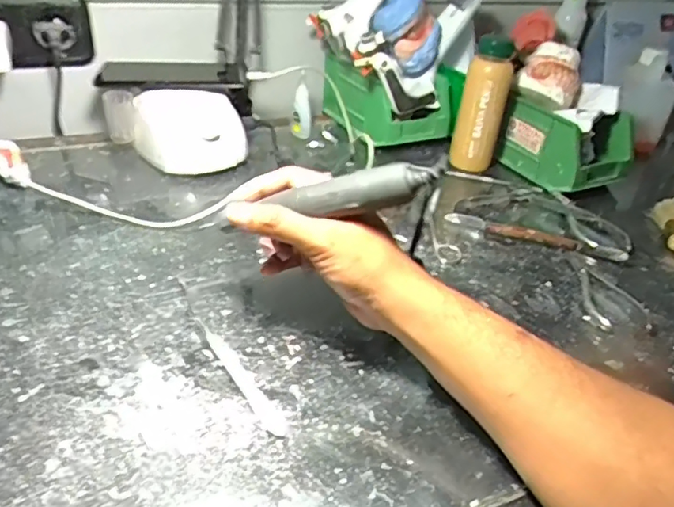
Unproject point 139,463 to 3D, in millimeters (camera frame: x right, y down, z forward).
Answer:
(-113, 121, 329)

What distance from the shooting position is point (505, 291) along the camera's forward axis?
49.7 centimetres

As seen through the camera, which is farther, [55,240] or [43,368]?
[55,240]

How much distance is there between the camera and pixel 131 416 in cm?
35.6

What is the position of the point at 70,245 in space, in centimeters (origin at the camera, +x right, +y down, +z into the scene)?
(-23.5, -0.7, 50.4)

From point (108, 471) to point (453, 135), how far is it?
54.9 centimetres

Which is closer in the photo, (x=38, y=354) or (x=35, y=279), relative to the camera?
(x=38, y=354)

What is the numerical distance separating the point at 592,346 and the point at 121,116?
0.529 metres

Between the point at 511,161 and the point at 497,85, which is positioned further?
the point at 511,161

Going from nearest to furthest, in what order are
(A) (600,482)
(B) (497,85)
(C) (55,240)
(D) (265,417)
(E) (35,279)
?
(A) (600,482)
(D) (265,417)
(E) (35,279)
(C) (55,240)
(B) (497,85)

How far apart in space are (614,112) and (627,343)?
33.0cm

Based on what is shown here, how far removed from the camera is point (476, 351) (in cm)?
33.8

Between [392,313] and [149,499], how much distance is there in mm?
177

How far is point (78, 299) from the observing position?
0.443 meters

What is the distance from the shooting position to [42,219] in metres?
0.533

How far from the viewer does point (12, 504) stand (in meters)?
0.303

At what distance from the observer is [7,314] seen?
1.383ft

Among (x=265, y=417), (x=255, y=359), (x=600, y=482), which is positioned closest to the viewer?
(x=600, y=482)

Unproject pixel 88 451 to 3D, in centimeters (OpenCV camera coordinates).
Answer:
(-14.5, 11.5, 33.2)

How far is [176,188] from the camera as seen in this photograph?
608mm

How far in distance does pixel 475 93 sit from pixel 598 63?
1.525 feet

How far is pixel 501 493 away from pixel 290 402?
140 millimetres

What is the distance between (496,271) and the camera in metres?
0.522
